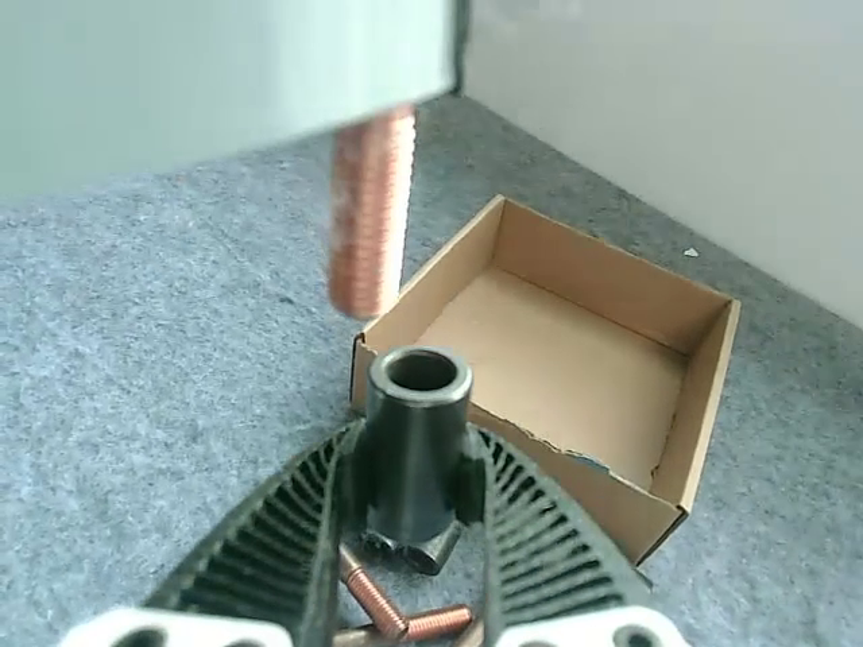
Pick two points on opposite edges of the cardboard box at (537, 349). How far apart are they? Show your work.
Actual size ≈ 15.2 cm
Edges: (411, 279), (707, 444)
Apparent size = √((707 - 411)² + (444 - 279)²) = 339 px
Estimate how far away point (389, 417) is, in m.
0.10
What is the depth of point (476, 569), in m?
0.26
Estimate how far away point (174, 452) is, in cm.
27.1
